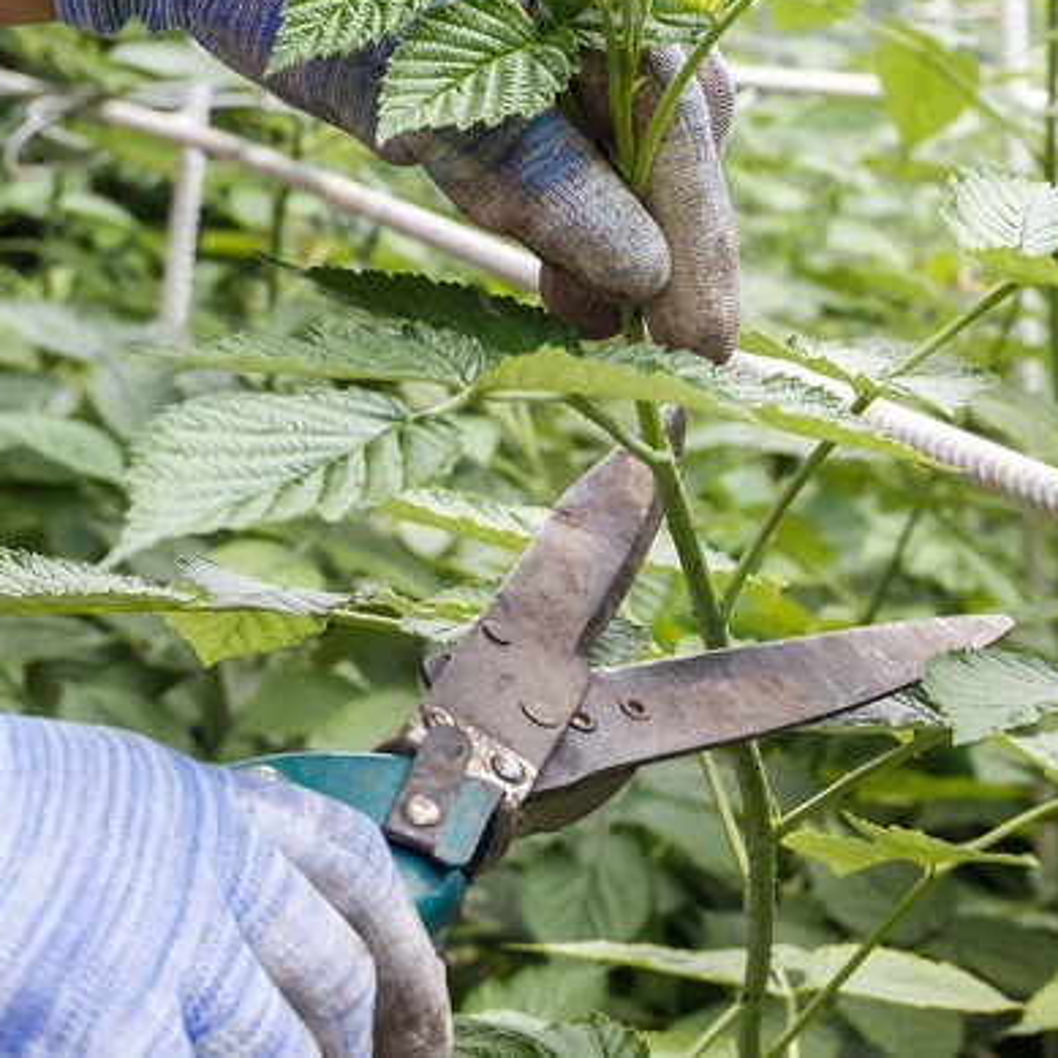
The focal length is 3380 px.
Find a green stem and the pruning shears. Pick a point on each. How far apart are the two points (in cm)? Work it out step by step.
Green stem: at (828, 450), depth ~ 60.1 cm
Pruning shears: at (580, 711), depth ~ 61.0 cm
Gap across the image ~ 6.5 cm
Depth gap = 61.0 - 60.1 = 0.9 cm
Total distance = sqrt(gap across the image**2 + depth gap**2) = sqrt(6.5**2 + 0.9**2) = 6.6 cm
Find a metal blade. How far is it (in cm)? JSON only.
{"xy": [743, 692], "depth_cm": 61.3}
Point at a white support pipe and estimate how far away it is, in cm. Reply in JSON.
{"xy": [186, 216], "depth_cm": 117.8}
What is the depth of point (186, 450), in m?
0.53
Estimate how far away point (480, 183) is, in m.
0.62
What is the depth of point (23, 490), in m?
1.08
